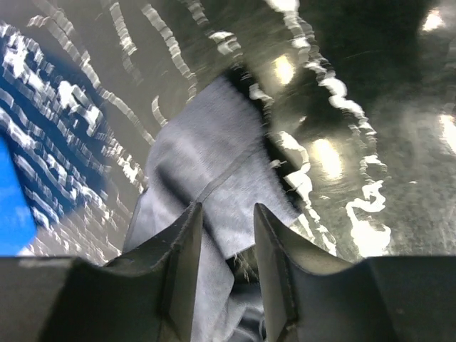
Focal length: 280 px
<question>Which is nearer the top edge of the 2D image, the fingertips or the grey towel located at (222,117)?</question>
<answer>the grey towel located at (222,117)</answer>
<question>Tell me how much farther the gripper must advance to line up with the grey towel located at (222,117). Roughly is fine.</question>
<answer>2 in</answer>
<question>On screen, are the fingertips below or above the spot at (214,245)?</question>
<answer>above</answer>
